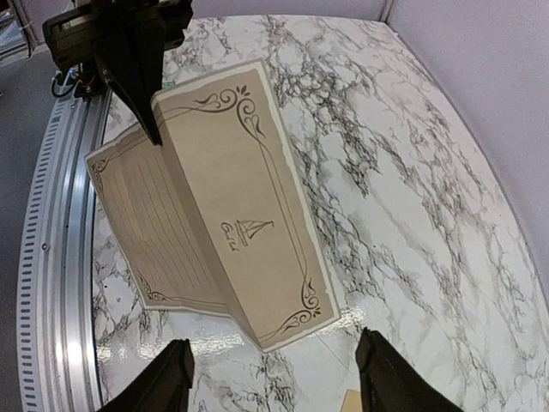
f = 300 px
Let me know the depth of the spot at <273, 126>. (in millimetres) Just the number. 167
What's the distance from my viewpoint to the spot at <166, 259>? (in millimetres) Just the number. 261
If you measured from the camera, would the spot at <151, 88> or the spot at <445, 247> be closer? spot at <151, 88>
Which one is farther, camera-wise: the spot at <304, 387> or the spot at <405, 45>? spot at <405, 45>
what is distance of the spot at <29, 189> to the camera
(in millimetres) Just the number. 370
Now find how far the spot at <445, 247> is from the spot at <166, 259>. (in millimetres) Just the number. 382
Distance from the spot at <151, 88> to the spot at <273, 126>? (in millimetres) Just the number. 80
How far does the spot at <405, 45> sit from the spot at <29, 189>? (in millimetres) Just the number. 901
